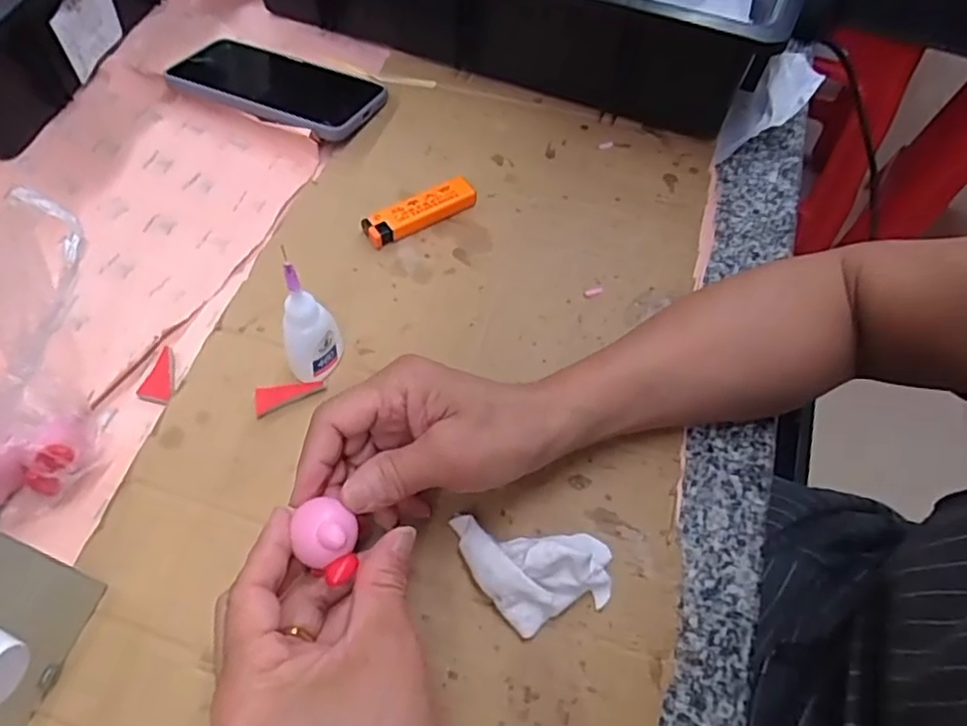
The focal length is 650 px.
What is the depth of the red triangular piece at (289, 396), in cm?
37.4
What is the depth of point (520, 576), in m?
0.29
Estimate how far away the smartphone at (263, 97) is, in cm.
51.1
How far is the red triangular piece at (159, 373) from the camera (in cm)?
38.1
